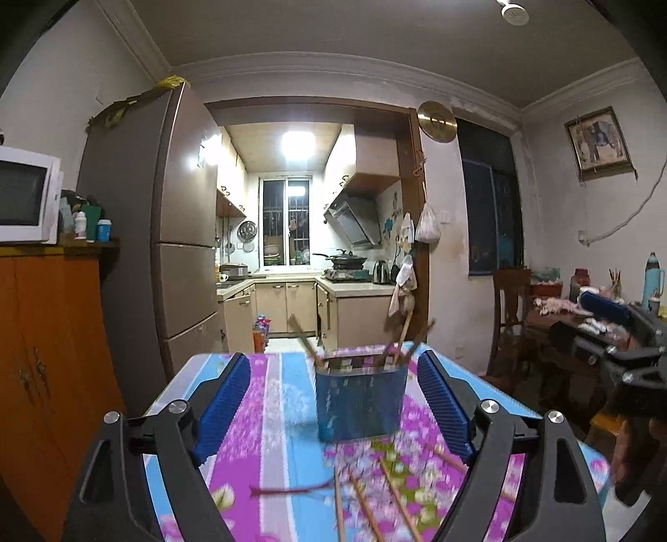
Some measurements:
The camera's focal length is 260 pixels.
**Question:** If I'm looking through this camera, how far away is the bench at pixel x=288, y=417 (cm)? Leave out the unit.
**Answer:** 44.4

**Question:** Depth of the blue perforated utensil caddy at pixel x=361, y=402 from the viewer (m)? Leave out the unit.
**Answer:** 0.359

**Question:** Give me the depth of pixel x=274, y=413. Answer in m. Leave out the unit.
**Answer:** 0.453

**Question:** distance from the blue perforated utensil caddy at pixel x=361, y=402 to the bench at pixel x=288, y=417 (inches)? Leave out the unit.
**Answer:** 6.8

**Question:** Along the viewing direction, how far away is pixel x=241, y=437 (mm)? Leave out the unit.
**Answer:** 371

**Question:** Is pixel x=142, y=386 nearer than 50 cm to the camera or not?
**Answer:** No

